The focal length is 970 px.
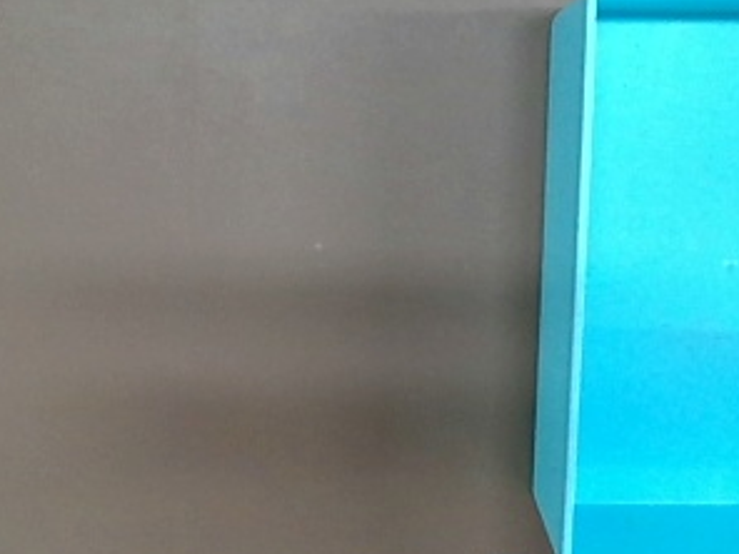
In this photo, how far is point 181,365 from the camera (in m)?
0.583

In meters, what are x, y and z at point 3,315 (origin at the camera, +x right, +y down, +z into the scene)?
(-0.222, 0.024, 0.569)

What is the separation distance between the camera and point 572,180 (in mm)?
505

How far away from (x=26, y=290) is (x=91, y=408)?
82 mm

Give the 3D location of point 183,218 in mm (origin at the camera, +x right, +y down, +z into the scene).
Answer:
(-111, -35, 567)

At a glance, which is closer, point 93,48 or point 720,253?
point 93,48

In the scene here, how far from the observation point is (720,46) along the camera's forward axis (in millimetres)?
569

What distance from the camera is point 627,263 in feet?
1.937

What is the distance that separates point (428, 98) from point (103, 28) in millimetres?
193

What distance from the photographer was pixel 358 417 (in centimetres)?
59.8

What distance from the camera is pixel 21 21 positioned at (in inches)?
21.15

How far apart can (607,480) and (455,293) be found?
0.494ft

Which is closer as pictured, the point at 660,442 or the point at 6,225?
the point at 6,225

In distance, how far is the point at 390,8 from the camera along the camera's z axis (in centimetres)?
55.3

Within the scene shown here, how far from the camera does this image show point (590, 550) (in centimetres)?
56.3

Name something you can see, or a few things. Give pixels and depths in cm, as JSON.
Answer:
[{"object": "bin", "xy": [565, 375], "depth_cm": 52.2}]

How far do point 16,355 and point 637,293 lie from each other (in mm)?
376

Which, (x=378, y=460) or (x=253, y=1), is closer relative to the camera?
(x=253, y=1)
